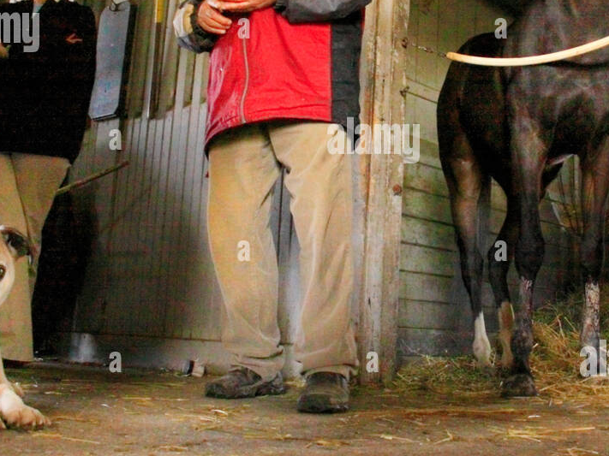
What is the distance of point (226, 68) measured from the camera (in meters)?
2.45

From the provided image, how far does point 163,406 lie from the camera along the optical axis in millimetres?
2202

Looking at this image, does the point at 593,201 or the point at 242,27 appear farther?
the point at 593,201

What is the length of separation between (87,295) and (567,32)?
9.53 ft

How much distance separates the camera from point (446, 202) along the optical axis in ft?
17.8

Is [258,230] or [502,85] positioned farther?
[502,85]

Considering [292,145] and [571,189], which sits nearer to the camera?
[292,145]

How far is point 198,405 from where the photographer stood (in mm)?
2242

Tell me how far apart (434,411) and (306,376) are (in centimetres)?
38

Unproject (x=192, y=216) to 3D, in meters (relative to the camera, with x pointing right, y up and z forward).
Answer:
(-0.54, 0.06, 3.86)

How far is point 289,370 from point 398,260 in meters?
0.65

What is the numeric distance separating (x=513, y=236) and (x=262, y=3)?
208 cm

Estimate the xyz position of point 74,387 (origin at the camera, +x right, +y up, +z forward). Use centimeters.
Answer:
(-76, -53, 271)

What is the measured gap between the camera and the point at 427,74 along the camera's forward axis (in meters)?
5.67

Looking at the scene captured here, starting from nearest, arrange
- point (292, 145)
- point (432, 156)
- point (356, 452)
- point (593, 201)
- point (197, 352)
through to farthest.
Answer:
point (356, 452), point (292, 145), point (593, 201), point (197, 352), point (432, 156)

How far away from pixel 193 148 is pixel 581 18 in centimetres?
199

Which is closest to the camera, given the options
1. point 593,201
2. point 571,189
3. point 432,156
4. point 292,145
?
point 292,145

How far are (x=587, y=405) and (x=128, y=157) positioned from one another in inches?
114

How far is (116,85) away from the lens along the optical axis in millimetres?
4481

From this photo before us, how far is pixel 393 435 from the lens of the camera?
1728 mm

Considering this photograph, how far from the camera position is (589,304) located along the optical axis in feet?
9.72

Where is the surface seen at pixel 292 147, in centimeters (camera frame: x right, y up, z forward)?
(-3, 24, 234)

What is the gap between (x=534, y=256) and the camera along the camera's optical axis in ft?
9.28
